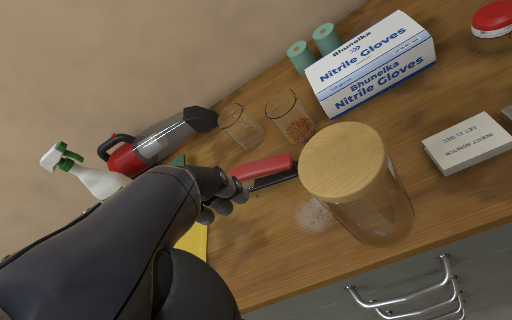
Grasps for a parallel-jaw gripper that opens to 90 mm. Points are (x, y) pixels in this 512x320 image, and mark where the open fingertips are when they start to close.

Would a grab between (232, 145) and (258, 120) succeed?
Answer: No

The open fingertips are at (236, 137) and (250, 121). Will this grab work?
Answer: No

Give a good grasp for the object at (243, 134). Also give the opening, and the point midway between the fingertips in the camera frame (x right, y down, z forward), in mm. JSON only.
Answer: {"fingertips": [[229, 141], [255, 114]], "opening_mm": 86, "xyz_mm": [-31, -72, 646]}

